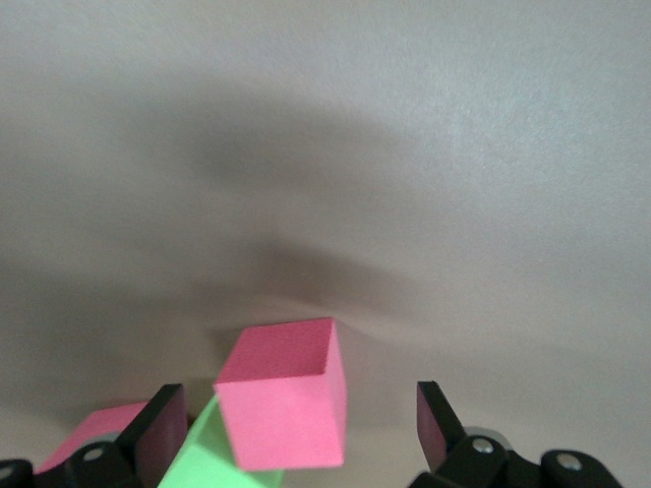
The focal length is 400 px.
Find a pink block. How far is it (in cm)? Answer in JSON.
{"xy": [281, 381], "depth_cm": 19.6}
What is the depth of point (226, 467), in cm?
21.9
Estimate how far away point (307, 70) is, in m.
0.21
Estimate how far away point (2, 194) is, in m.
0.24
